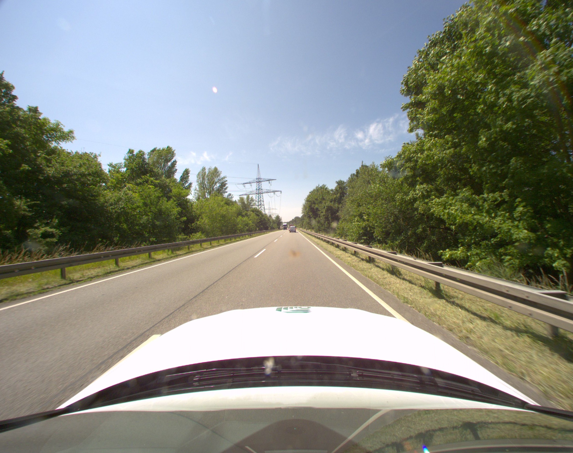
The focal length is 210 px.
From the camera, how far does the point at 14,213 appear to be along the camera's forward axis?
361 inches

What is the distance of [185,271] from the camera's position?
7600 mm

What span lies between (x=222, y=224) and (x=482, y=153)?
32.5m

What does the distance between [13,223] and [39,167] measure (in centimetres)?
417

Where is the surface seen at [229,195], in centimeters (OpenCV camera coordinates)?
(-1749, -847, 6141)

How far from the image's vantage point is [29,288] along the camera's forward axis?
565cm

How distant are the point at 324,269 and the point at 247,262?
139 inches

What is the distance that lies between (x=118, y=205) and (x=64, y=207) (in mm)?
3340

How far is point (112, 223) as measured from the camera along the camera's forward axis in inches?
594

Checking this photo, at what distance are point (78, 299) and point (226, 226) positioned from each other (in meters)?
30.2

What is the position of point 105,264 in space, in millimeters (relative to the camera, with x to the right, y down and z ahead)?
(-8503, 1778, 9832)

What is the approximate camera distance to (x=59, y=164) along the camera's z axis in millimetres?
12127

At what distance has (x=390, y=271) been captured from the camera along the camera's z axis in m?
6.44

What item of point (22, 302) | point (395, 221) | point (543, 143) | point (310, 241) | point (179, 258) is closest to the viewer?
point (22, 302)

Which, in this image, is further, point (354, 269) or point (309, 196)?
point (309, 196)

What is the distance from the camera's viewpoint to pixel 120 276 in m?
7.14

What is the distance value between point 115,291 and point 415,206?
1216 centimetres

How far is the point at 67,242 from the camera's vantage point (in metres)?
12.7

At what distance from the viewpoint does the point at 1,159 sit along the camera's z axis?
1022cm

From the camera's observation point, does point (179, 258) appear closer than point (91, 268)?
No

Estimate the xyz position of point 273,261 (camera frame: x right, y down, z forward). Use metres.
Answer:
(-0.75, 1.58, 9.48)

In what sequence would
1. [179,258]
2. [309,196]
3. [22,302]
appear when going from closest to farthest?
[22,302], [179,258], [309,196]

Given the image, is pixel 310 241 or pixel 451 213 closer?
pixel 451 213
